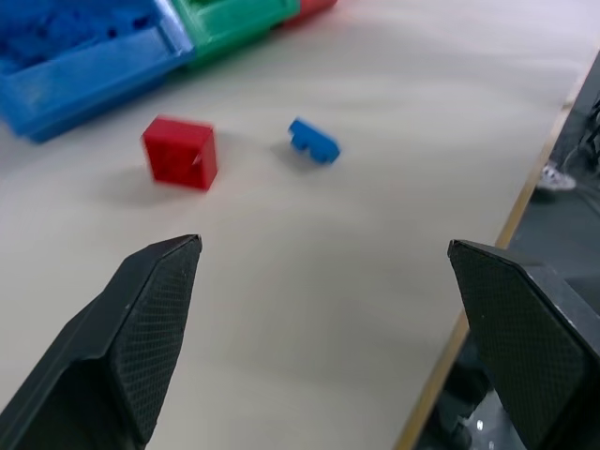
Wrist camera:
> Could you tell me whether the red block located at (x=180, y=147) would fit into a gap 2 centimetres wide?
No
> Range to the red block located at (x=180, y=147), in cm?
About 17.8 centimetres
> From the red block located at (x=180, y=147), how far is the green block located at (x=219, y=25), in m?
About 0.132 metres
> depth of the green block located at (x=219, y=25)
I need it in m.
About 0.259 metres
